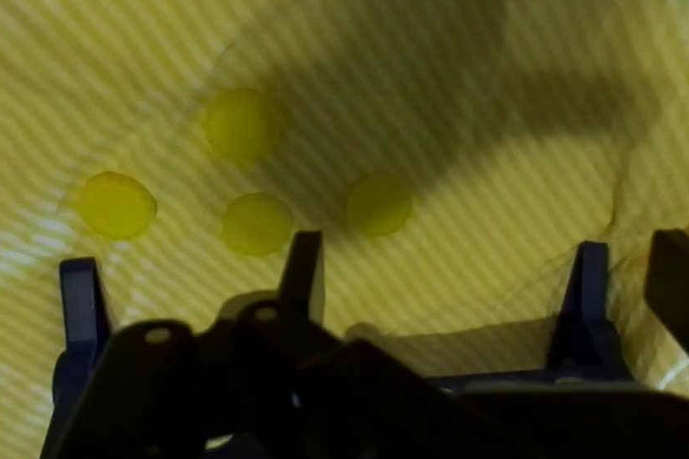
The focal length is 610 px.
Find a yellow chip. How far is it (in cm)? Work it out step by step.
Position in the image: (114, 201)
Edges: (85, 183), (145, 228)
Span in the image = sqrt((145 - 85)^2 + (228 - 183)^2) = 75 px
True span ≈ 3.2 cm
Distance = focal length * true span / span in the image = 610 * 3.2 / 75 = 26.0 cm
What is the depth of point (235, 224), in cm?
28.6
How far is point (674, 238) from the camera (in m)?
0.150
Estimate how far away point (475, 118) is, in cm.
27.6
